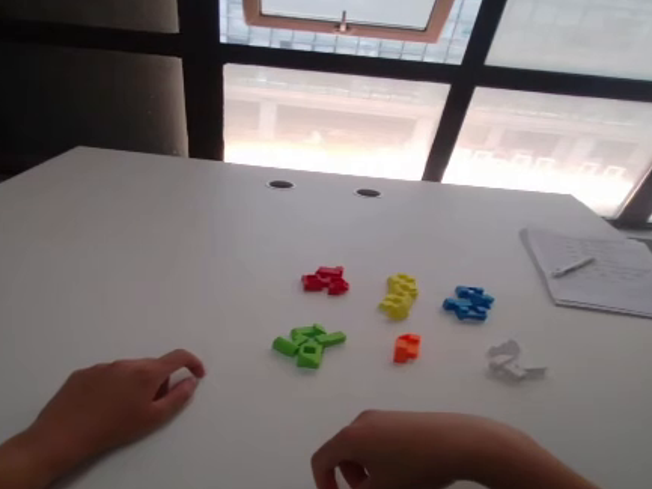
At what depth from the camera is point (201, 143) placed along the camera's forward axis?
166.7 centimetres

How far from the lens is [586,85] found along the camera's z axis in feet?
5.25

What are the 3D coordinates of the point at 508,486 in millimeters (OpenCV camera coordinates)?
(107, 190, 267)

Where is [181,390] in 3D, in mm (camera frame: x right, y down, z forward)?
(-137, 183, 430)

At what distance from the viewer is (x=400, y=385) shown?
1.595 ft

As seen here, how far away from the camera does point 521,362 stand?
53.7 cm

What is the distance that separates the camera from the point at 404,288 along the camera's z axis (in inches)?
25.99

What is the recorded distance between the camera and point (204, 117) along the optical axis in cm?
161.6

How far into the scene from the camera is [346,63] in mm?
1569

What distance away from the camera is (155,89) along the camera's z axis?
5.167ft

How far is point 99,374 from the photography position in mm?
401

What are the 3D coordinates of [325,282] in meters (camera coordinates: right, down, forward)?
(-0.001, 0.071, 0.659)
